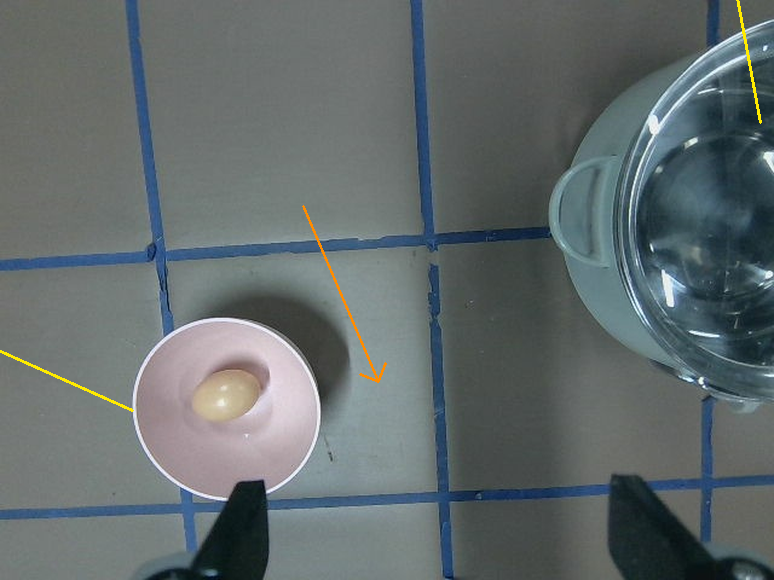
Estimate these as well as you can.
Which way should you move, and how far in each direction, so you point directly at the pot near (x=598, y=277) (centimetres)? Right by 13 centimetres; up by 4 centimetres
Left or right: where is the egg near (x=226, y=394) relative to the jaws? Left
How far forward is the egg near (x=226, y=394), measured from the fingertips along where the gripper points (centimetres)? 30 centimetres
